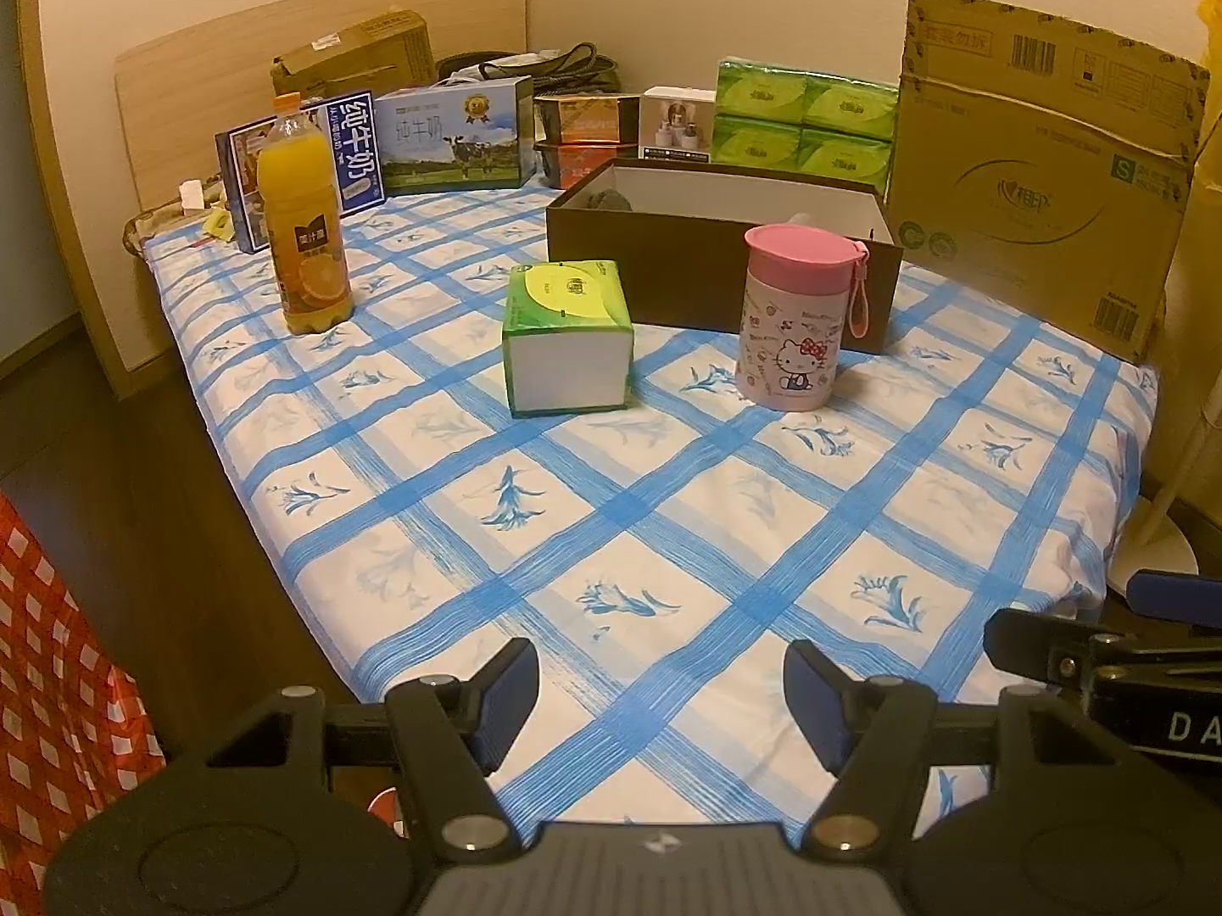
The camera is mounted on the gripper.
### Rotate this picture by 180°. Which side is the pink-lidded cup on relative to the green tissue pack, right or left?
left

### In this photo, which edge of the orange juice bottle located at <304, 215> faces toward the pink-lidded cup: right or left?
right

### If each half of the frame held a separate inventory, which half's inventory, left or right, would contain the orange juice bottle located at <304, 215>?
left

